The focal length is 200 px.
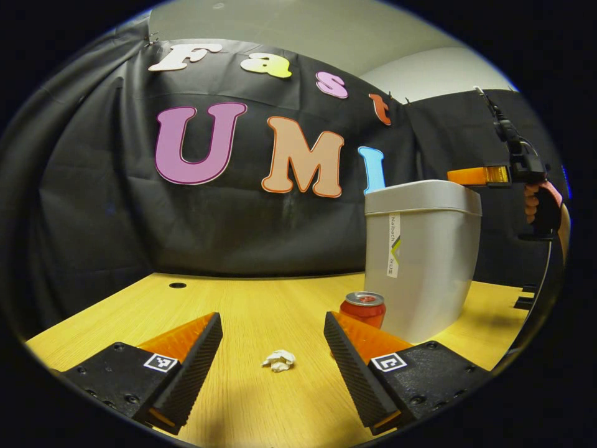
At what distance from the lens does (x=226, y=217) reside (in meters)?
0.564

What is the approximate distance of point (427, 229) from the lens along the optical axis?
0.223 meters

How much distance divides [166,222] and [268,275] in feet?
1.270

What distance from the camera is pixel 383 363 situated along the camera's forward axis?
0.063m

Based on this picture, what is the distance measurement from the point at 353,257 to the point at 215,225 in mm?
519

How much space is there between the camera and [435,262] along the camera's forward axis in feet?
0.697

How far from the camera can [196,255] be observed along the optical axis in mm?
544

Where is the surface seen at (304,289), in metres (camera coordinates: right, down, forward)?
(0.020, 0.208, 0.535)

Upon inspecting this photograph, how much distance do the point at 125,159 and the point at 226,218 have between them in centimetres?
42.4

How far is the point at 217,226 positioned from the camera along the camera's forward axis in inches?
21.89

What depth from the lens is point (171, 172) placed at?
19.34 inches

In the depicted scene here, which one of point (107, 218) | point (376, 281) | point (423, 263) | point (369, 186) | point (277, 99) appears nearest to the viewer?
point (423, 263)

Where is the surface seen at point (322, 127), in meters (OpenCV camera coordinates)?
(0.108, -0.441, 0.711)

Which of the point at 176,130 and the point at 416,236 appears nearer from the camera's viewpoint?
the point at 416,236

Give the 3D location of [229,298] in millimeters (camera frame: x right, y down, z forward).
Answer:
(-163, 205, 424)

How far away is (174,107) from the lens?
0.477 m

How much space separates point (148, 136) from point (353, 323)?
744 mm

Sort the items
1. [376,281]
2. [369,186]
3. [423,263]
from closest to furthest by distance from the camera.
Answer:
1. [423,263]
2. [376,281]
3. [369,186]

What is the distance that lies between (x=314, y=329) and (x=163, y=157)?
0.656m

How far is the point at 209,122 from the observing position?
0.529 m

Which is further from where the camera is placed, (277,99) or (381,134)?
(381,134)

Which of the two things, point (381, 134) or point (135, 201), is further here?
point (381, 134)

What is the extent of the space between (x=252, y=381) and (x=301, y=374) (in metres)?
0.061
